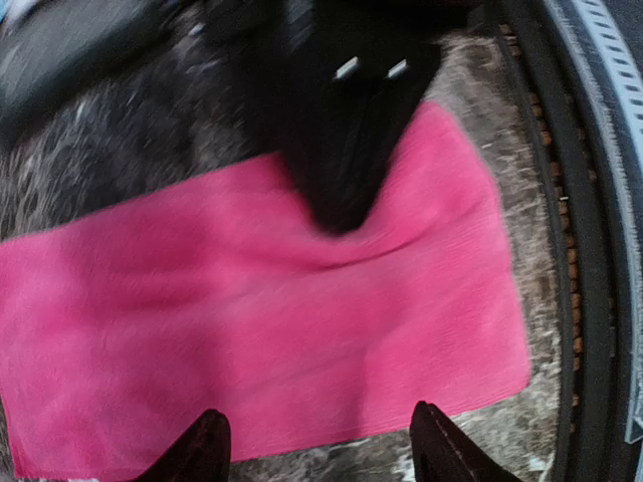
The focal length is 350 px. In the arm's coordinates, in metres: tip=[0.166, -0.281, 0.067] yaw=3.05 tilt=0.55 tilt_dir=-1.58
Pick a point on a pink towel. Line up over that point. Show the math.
Pink towel: at (199, 295)
Spot straight below the gripper: (326, 381)
Offset right in the image ≈ -0.056 m
Offset up in the image ≈ 0.038 m
Image right, in the arm's axes = (cos(yaw), sin(yaw)) = (cos(3.05), sin(3.05)) = (-0.996, 0.091)
Image up, in the arm's axes = (-sin(yaw), cos(yaw)) = (-0.091, -0.996)
Move = offset right × image right + offset up × image up = -0.056 × (-0.996, 0.091) + 0.038 × (-0.091, -0.996) = (0.052, -0.043) m
New position = tip + move = (0.166, -0.281) + (0.052, -0.043) = (0.218, -0.324) m
Distance to move = √(0.052² + (-0.043)²) = 0.067 m
Lined up before the move (within 0.02 m)? 0.067 ≥ 0.02, so no
